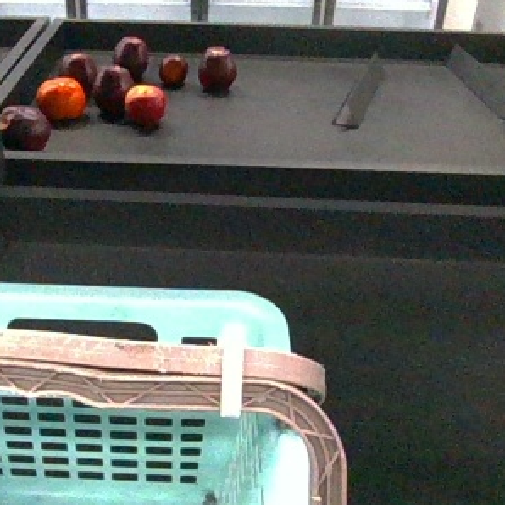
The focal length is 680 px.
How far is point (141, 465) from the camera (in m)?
0.517
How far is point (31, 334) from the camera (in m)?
0.294
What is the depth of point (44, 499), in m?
0.532
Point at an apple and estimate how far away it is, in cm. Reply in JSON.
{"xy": [148, 104], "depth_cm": 119.1}
